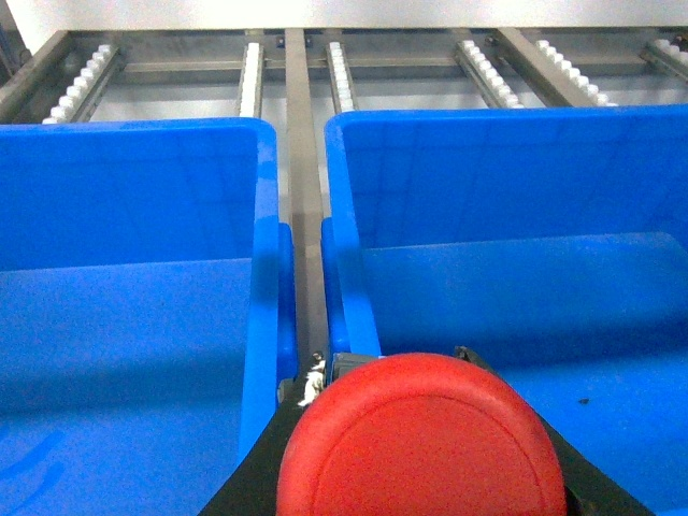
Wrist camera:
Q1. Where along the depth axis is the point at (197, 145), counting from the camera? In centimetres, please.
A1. 35.2 centimetres, roughly.

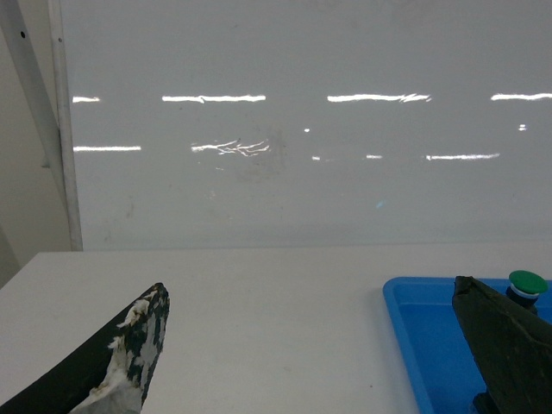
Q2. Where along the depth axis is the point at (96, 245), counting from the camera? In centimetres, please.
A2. 62.9 centimetres, roughly.

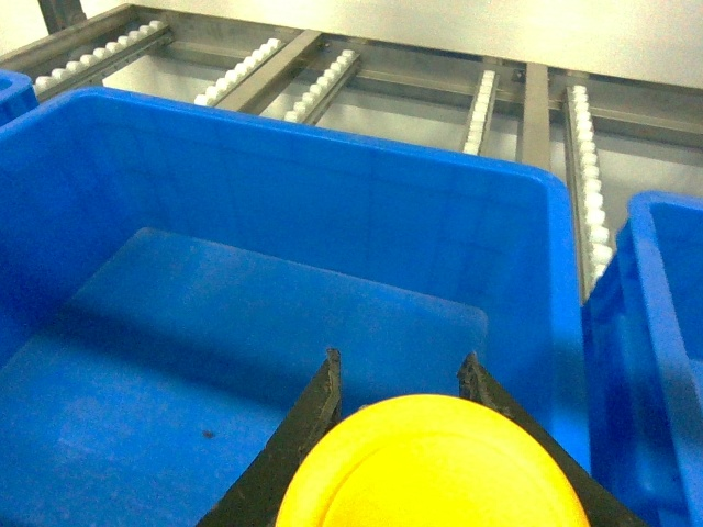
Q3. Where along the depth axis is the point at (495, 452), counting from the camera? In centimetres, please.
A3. 6.5 centimetres, roughly.

